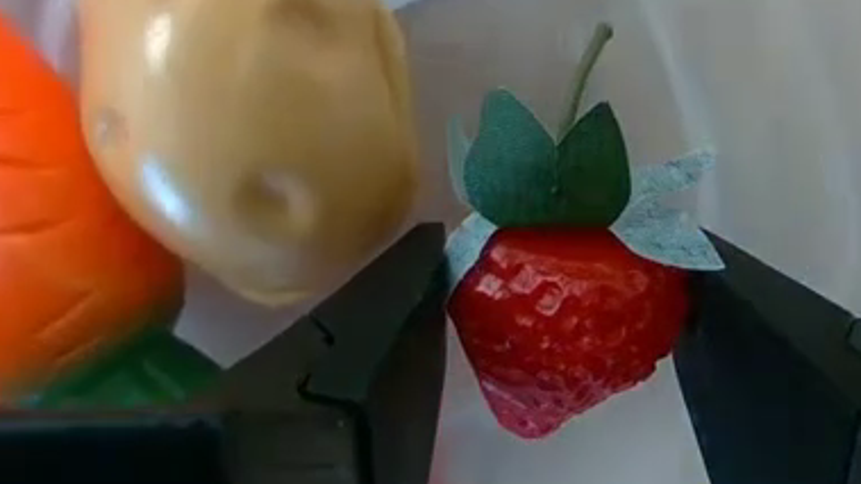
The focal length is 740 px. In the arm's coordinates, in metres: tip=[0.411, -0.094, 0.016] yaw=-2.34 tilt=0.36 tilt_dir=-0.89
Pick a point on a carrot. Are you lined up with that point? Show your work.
Carrot: pixel (5, 278)
Going straight down, the gripper lands at: (571, 262)
Error right in the picture ≈ -0.071 m
Error up in the picture ≈ 0.002 m
Picture right, in the arm's axes = (cos(yaw), sin(yaw)) = (cos(-2.34), sin(-2.34)) = (-0.696, -0.718)
Picture up, in the arm's axes = (-sin(yaw), cos(yaw)) = (0.718, -0.696)
Move = error right × picture right + error up × picture up = -0.071 × (-0.696, -0.718) + 0.002 × (0.718, -0.696) = (0.051, 0.050) m
New position = tip + move = (0.411, -0.094) + (0.051, 0.050) = (0.462, -0.044) m
Length of the move = √(0.051² + 0.050²) = 0.071 m
Lined up (within 0.02 m)? 0.071 ≥ 0.02, so no
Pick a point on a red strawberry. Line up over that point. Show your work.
Red strawberry: pixel (571, 307)
Going straight down, the gripper lands at: (571, 262)
Error right in the picture ≈ -0.003 m
Error up in the picture ≈ -0.001 m
Picture right, in the arm's axes = (cos(yaw), sin(yaw)) = (cos(-2.34), sin(-2.34)) = (-0.696, -0.718)
Picture up, in the arm's axes = (-sin(yaw), cos(yaw)) = (0.718, -0.696)
Move = error right × picture right + error up × picture up = -0.003 × (-0.696, -0.718) + (-0.001) × (0.718, -0.696) = (0.001, 0.003) m
New position = tip + move = (0.411, -0.094) + (0.001, 0.003) = (0.412, -0.091) m
Length of the move = √(0.001² + 0.003²) = 0.003 m
Already lined up (within 0.02 m)? 0.003 < 0.02, so yes
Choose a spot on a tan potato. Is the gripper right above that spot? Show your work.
Tan potato: pixel (248, 85)
Going straight down, the gripper lands at: (571, 262)
Error right in the picture ≈ -0.041 m
Error up in the picture ≈ 0.025 m
Picture right, in the arm's axes = (cos(yaw), sin(yaw)) = (cos(-2.34), sin(-2.34)) = (-0.696, -0.718)
Picture up, in the arm's axes = (-sin(yaw), cos(yaw)) = (0.718, -0.696)
Move = error right × picture right + error up × picture up = -0.041 × (-0.696, -0.718) + 0.025 × (0.718, -0.696) = (0.046, 0.012) m
New position = tip + move = (0.411, -0.094) + (0.046, 0.012) = (0.457, -0.082) m
Length of the move = √(0.046² + 0.012²) = 0.048 m
Lined up (within 0.02 m)? 0.048 ≥ 0.02, so no
